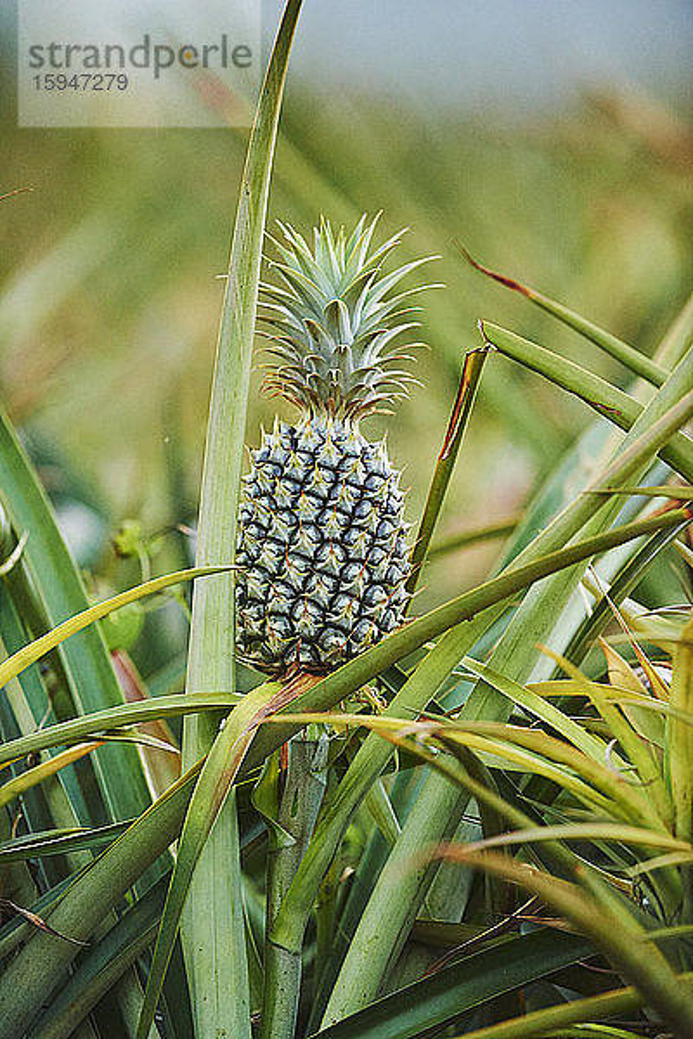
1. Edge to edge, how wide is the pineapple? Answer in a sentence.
From the image, the width of the pineapple is estimated at 92mm.
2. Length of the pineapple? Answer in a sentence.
The longest side of the pineapple is approximately 287mm.
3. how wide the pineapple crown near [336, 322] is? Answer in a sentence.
Measured across, the pineapple crown near [336, 322] comes to 100mm.
